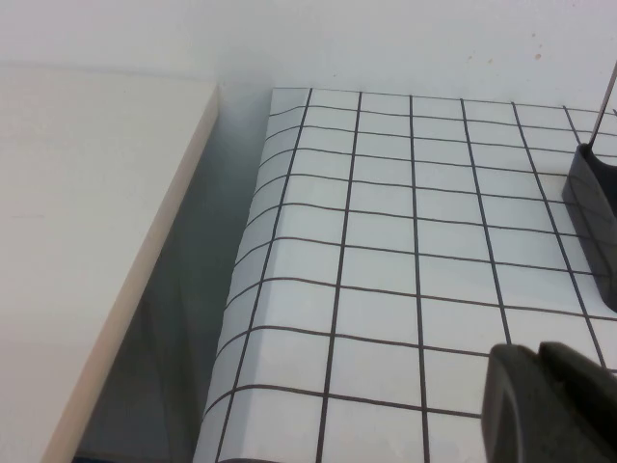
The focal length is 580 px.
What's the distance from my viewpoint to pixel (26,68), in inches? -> About 21.7 in.
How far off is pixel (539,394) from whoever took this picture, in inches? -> About 3.5 in.
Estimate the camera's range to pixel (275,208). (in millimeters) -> About 408 mm.
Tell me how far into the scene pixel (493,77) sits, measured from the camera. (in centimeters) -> About 54.3 cm.
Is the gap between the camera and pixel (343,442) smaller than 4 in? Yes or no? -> No.
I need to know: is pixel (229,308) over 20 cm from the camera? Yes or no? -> Yes.
